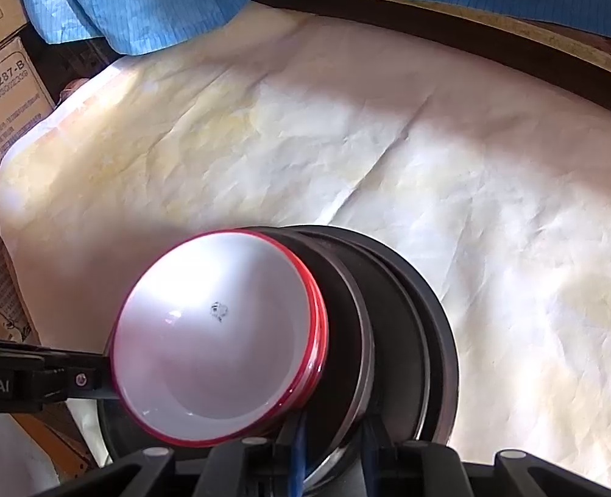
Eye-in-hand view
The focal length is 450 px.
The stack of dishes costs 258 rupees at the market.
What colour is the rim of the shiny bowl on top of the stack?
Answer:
The rim of the bowl is red.
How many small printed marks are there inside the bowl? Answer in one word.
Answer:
One
Need the closer of the dark-looking steel plates at [405, 330] and the point at [265, 123] to the camera.
Answer:
The dark-looking steel plates at [405, 330].
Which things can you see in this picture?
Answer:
A bowl, dark round dishes, a pale wrinkled sheet, blue material, cardboard boxes and a black gripper
Of the point at [460, 282] and the point at [421, 204], which lies nearer to the camera?
Answer:
The point at [460, 282].
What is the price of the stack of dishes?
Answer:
258 rupees
